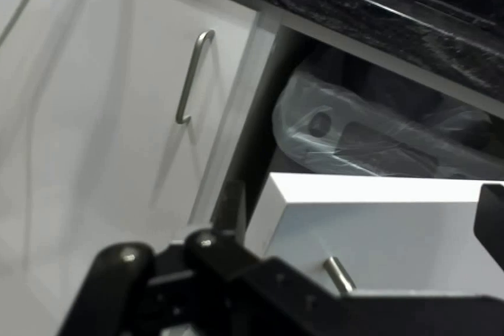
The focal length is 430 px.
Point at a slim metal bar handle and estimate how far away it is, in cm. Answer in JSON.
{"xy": [208, 34], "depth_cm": 44.1}
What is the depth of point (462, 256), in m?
0.23
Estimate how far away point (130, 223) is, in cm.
58.3
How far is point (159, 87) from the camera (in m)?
0.49
